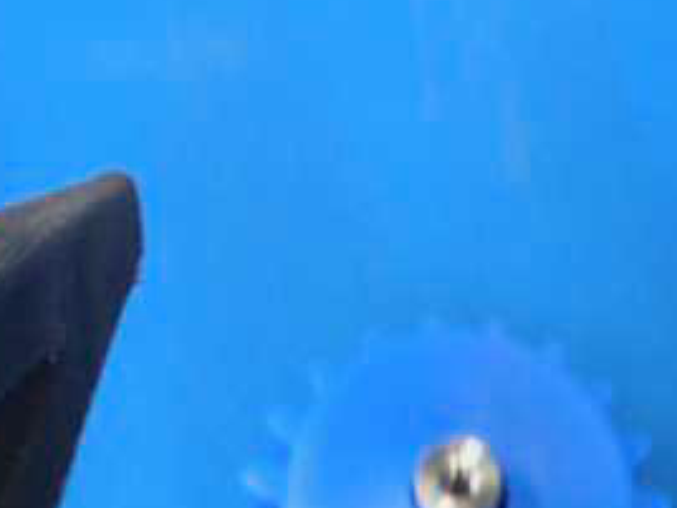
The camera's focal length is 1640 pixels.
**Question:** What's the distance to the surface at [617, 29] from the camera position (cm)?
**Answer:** roughly 30.7 centimetres

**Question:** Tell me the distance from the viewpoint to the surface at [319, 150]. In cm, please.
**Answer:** roughly 29.7 centimetres

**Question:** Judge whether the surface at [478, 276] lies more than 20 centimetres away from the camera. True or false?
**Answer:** true

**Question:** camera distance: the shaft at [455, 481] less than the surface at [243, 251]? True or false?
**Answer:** true

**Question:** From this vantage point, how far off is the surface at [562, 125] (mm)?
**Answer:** roughly 298 millimetres

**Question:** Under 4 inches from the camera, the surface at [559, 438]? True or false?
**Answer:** false

